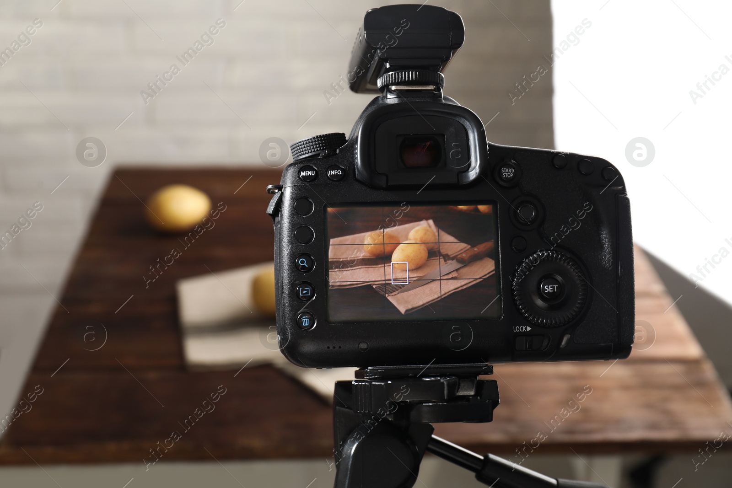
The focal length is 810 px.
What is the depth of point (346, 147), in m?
0.344
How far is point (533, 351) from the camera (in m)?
0.340
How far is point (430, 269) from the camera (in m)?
0.334
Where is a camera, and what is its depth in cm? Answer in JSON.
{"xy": [443, 227], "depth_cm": 33.7}
